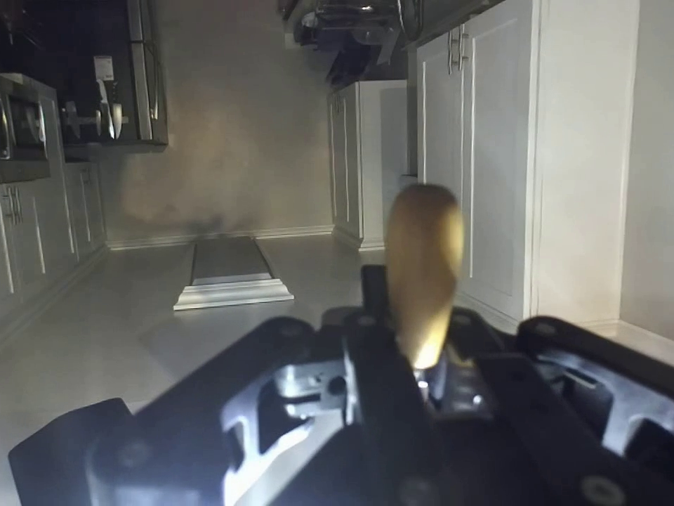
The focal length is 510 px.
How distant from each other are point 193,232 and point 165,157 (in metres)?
0.572

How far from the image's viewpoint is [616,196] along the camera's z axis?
1743mm

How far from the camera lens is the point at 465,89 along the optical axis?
204.7 centimetres

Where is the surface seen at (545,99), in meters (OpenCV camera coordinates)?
(0.635, -0.472, 1.643)

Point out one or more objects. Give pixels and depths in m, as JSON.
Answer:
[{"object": "wooden-looking knob", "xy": [427, 263], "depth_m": 0.131}]

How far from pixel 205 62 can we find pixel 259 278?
2017mm

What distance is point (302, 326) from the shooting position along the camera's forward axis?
12.8 cm

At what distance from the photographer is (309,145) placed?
3.885m

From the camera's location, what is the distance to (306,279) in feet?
8.591

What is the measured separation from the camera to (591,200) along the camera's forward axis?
1730 mm

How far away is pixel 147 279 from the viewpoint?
2.664 metres

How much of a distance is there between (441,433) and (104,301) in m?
2.426

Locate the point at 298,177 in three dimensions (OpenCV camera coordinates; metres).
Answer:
(-0.300, -0.572, 3.889)

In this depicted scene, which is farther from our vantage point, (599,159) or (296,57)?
(296,57)

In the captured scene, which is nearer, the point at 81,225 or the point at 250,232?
the point at 81,225

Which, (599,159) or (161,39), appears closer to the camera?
(599,159)

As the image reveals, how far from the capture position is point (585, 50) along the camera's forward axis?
163.9cm

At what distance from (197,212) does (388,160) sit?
4.627ft
